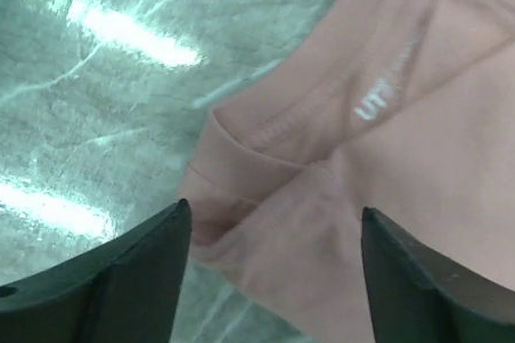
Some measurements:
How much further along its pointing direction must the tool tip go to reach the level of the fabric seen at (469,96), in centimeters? 8.0
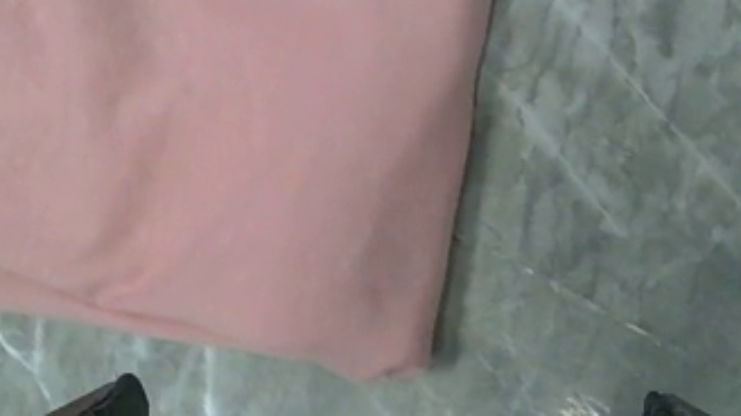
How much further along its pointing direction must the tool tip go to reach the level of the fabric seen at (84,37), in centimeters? 17.0
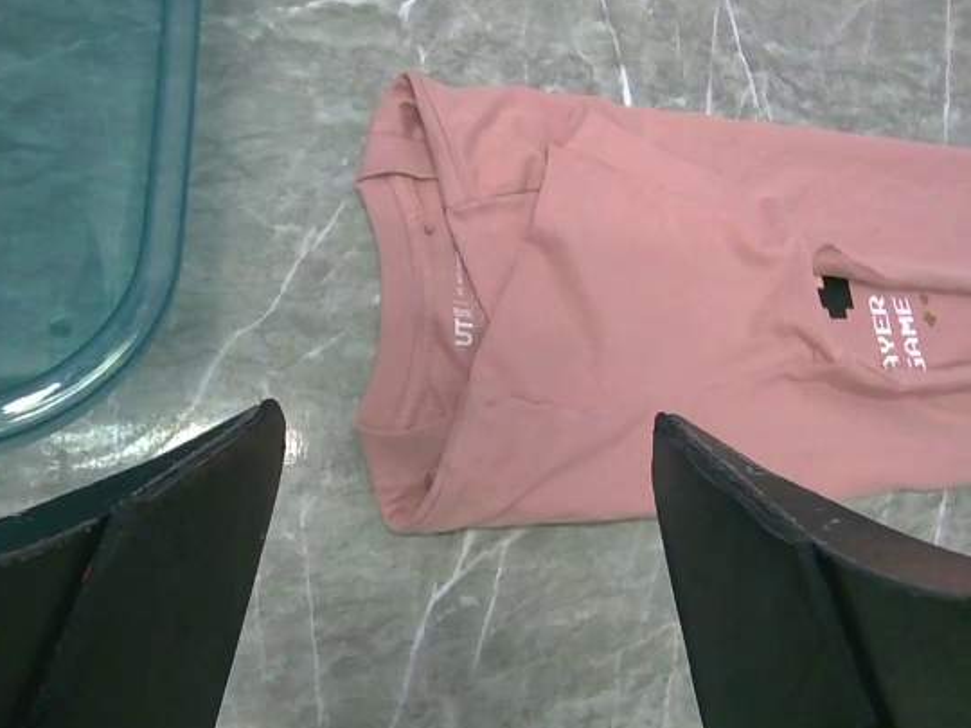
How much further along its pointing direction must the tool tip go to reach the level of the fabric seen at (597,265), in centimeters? 20.4
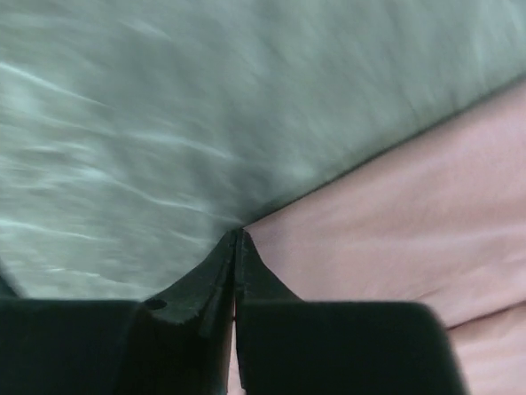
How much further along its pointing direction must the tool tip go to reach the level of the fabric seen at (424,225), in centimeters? 0.8
